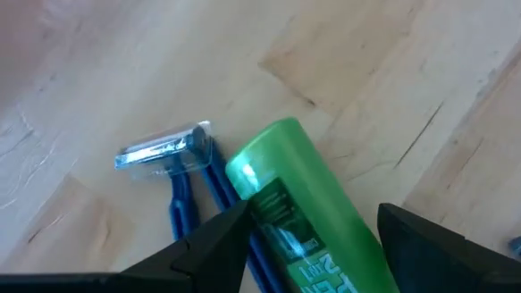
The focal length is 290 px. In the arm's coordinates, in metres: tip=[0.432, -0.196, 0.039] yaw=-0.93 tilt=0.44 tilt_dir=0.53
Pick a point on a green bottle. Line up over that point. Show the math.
Green bottle: at (308, 236)
Where the gripper would land: (315, 213)
Offset right in the image ≈ -0.004 m
Offset up in the image ≈ -0.007 m
Image right, in the arm's axes = (cos(yaw), sin(yaw)) = (cos(-0.93), sin(-0.93)) = (0.598, -0.802)
Image up, in the arm's axes = (-sin(yaw), cos(yaw)) = (0.802, 0.598)
Move = offset right × image right + offset up × image up = -0.004 × (0.598, -0.802) + (-0.007) × (0.802, 0.598) = (-0.008, -0.001) m
New position = tip + move = (0.432, -0.196) + (-0.008, -0.001) = (0.424, -0.197) m
Distance to move = √((-0.008)² + (-0.001)²) = 0.008 m
Already lined up (within 0.02 m)? 0.008 < 0.02, so yes
